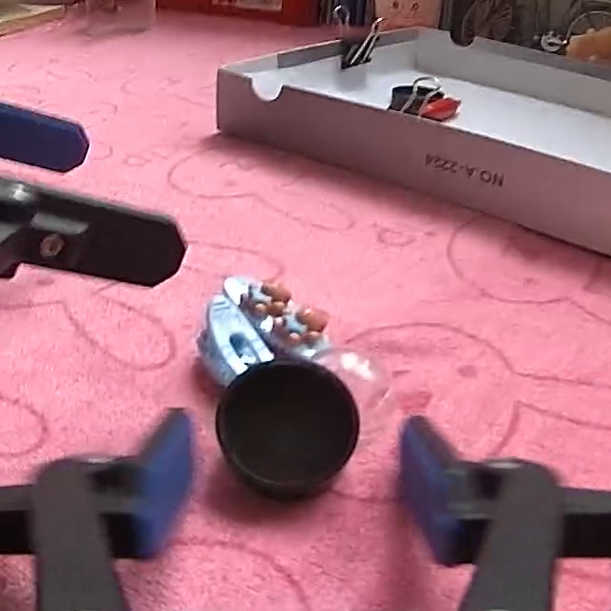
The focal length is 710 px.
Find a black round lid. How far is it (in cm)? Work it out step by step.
Pixel: (286, 422)
Endpoints: (233, 380), (339, 471)
Span in the image = sqrt((339 - 233)**2 + (471 - 380)**2) = 140 px
Real span ~ 3.1 cm
Depth = focal length * real span / span in the image = 710 * 3.1 / 140 = 15.7 cm
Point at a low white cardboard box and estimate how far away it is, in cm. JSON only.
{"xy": [571, 117], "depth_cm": 44.8}
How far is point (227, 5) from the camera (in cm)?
76.2
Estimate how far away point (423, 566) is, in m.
0.144
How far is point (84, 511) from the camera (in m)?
0.079
